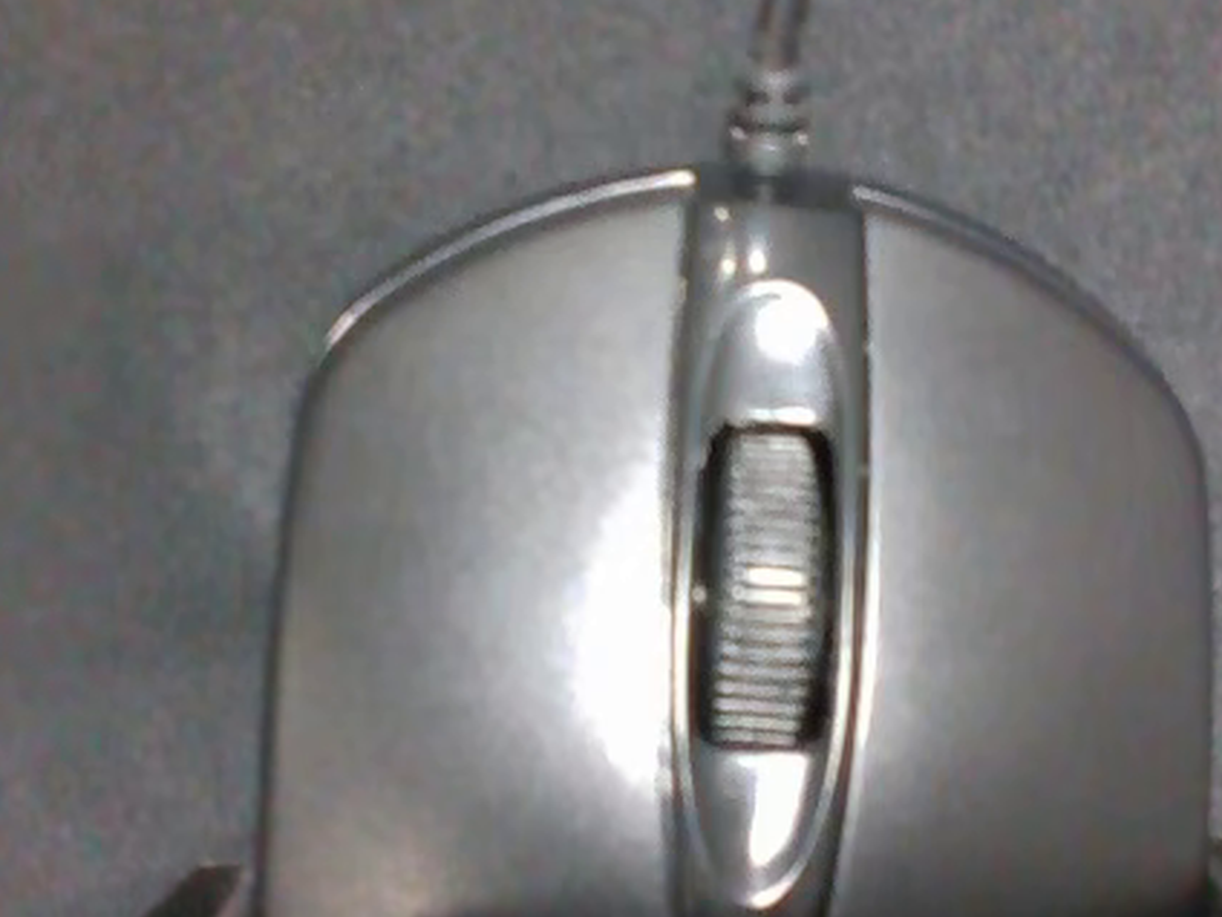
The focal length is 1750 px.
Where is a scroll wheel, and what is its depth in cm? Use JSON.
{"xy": [765, 494], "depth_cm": 10.4}
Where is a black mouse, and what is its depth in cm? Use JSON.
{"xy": [742, 739], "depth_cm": 10.3}
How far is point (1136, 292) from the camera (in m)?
0.126
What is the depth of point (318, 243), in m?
0.124
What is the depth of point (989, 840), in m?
0.104
